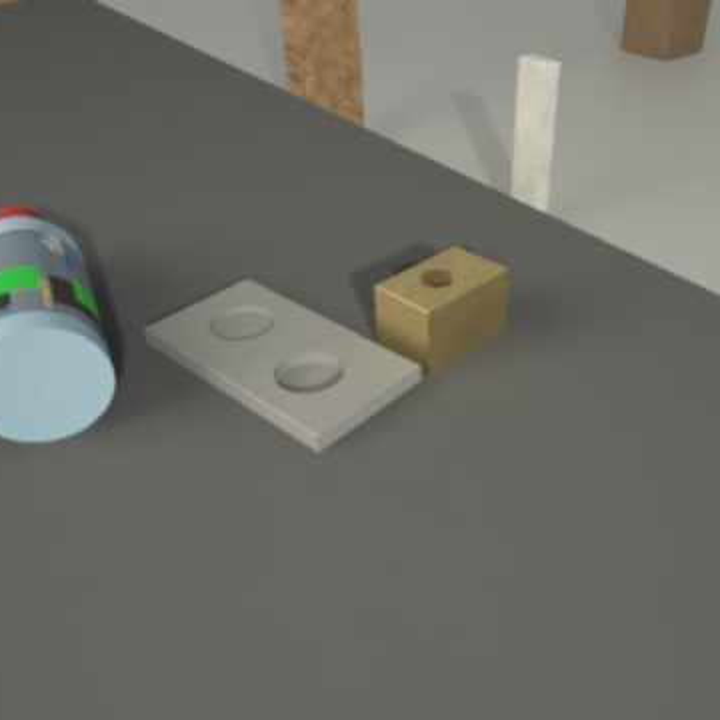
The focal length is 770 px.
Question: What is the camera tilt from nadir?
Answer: 55 degrees.

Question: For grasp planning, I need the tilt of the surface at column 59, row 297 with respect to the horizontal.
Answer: 34 degrees.

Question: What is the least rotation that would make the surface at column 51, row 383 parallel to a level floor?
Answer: 90 degrees.

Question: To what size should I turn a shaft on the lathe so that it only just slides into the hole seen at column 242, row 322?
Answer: 3.5 centimeters.

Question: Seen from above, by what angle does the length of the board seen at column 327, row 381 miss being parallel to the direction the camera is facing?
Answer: 43 degrees.

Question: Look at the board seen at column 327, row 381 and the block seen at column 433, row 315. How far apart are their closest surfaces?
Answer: 0.5 centimeters.

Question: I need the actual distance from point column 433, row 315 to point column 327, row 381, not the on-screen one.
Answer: 6.3 centimeters.

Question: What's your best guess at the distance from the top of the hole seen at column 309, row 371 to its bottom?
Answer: 0.8 centimeters.

